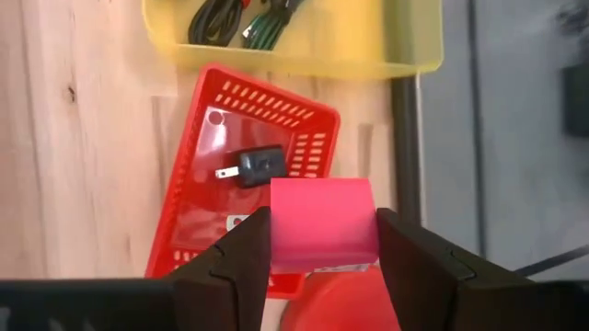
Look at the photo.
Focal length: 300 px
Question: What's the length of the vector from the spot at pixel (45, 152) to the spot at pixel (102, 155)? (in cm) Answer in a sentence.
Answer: The distance is about 3 cm.

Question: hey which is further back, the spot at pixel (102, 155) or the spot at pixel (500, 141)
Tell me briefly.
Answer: Looks like the spot at pixel (500, 141).

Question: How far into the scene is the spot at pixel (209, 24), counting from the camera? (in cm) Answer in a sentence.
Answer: I'd estimate 24 cm.

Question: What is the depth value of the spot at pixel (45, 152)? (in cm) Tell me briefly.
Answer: Looks like 21 cm.

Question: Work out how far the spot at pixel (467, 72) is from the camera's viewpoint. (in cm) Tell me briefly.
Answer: 170 cm, roughly.

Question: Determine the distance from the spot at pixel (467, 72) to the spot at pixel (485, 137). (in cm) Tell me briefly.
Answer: 40 cm

